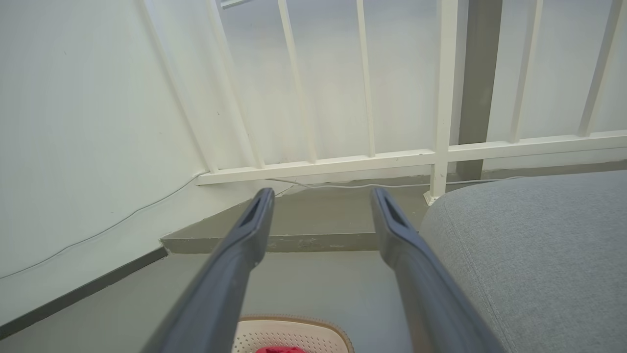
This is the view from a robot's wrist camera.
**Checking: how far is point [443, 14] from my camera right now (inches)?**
21.9 in

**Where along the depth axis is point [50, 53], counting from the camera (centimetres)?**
59.4 cm

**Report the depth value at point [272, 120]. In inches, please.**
39.5 in

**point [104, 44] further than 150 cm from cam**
No

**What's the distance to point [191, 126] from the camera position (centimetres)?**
82.2 cm

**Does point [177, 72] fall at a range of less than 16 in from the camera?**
No

